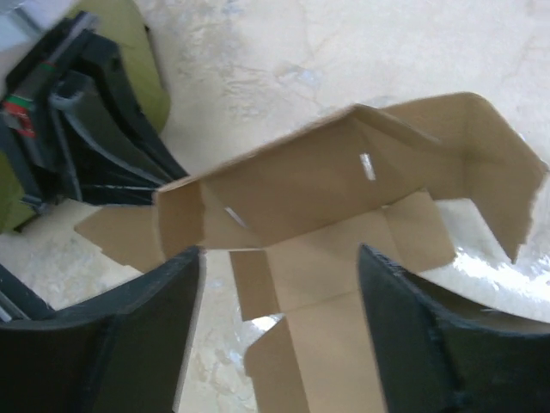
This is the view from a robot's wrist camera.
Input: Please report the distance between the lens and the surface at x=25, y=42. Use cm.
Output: 14.3cm.
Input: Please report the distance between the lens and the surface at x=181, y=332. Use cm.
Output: 12.1cm.
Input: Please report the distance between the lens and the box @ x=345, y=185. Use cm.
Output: 22.3cm.
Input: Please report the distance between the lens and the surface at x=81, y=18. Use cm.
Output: 17.5cm.
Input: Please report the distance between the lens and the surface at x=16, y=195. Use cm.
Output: 38.2cm.
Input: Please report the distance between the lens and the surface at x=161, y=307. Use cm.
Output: 10.1cm.
